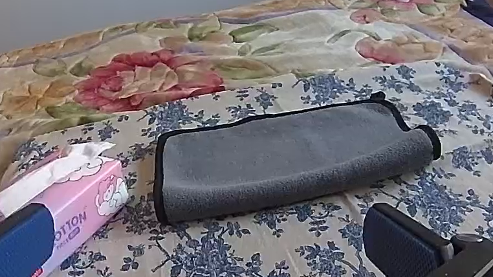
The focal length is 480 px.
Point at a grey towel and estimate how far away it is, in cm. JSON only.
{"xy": [255, 163], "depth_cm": 51.3}
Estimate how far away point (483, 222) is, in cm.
37.5
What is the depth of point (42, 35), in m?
1.79
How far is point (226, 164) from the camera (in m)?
0.52
